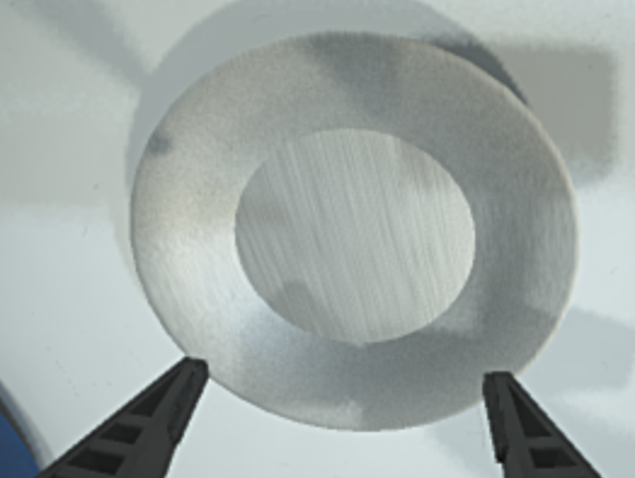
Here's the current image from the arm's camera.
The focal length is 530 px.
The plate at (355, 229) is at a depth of nineteen centimetres.
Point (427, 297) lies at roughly twenty centimetres from the camera.
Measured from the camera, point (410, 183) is eighteen centimetres away.
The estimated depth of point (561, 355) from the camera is twenty-one centimetres.
